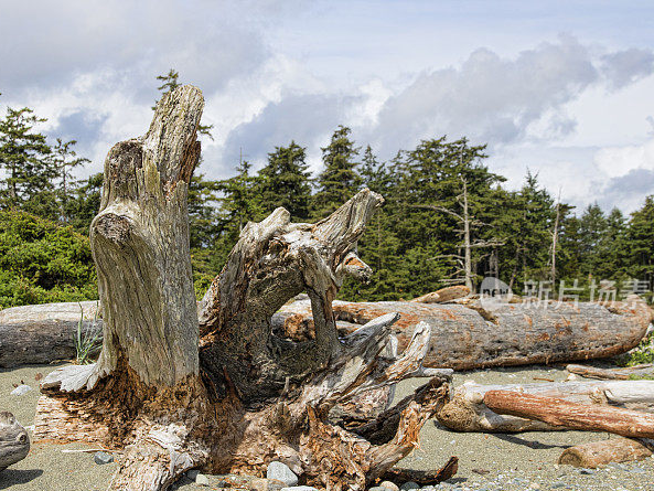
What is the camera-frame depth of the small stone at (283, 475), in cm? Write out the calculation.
Opposite edges: (267, 468), (298, 479)
Actual size across the line of sight ≈ 23.8 cm
Size in the image = √((298 − 267)² + (479 − 468)²) = 33 px
Focal length ≈ 530 px
Distance from the camera = focal length × actual size / size in the image = 530 × 23.8 / 33 = 382.2 cm
